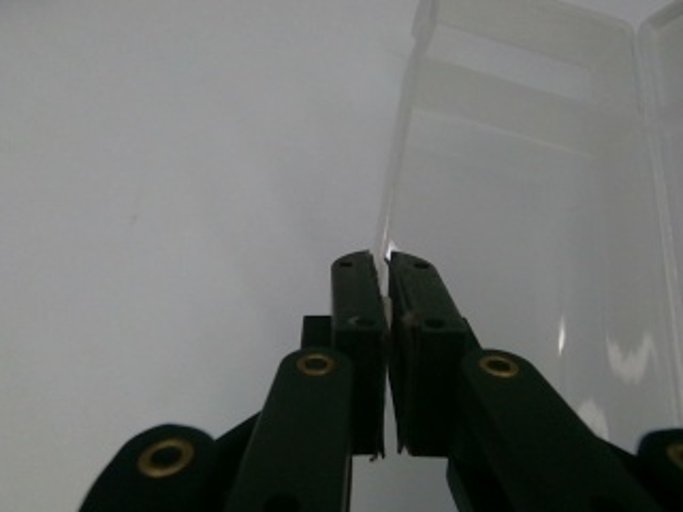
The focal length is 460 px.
what is distance of pixel x=114, y=438 to the camera
Answer in inches. Round it. -> Approx. 5 inches.
Check: pixel x=310, y=427 nearer than 1 inch to camera? Write 1 for yes and 0 for no. -> 0
Depth-wise, which is further back, pixel x=97, y=120 or pixel x=26, y=254? -> Pixel x=97, y=120.
Say the depth of pixel x=208, y=152. Answer in inches. Round it. -> Approx. 7 inches.
If I'm looking through this camera, how far away is pixel x=378, y=82, in inches? Round it. -> Approx. 8 inches.
